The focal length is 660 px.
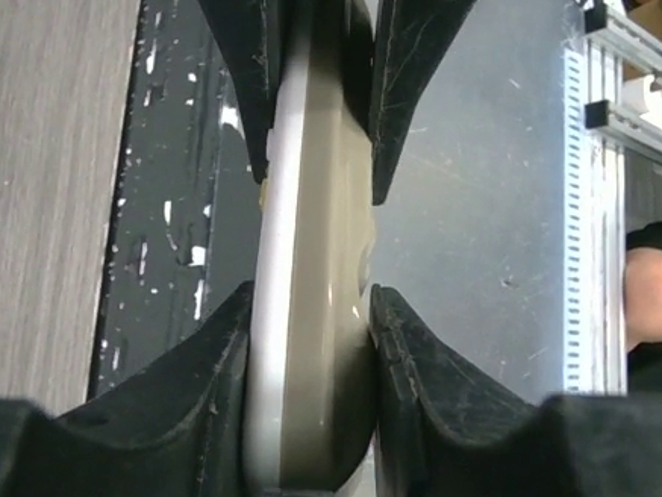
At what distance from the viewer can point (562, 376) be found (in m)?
0.652

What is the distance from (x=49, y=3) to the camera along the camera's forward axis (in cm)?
36.1

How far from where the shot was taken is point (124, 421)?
7.1 cm

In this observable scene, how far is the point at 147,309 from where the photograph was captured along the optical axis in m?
0.390

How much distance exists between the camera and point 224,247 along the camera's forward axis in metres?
0.423

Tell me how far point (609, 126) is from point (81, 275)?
572 mm

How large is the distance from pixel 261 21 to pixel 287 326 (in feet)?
0.187

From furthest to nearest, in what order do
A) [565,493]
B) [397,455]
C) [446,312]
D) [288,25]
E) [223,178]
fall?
[446,312] > [223,178] > [288,25] > [397,455] > [565,493]

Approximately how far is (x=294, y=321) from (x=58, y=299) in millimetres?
289

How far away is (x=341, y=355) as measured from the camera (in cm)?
10.8

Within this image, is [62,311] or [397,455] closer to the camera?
[397,455]

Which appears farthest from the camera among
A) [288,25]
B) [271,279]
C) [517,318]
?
[517,318]

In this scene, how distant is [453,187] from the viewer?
1.861 ft

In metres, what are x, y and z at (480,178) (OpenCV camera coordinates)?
(0.136, -0.064, 0.592)

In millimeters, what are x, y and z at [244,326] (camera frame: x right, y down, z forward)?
(-15, 13, 112)

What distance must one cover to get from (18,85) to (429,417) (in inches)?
13.75

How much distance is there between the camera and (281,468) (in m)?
0.098

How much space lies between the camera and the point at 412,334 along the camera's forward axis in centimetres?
10.6

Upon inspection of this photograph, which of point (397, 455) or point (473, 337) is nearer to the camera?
point (397, 455)

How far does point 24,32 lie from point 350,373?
329 millimetres

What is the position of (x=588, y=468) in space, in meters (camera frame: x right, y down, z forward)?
(0.013, 0.011, 0.035)

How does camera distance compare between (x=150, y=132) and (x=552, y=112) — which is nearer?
(x=150, y=132)

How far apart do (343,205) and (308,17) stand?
4.7 centimetres
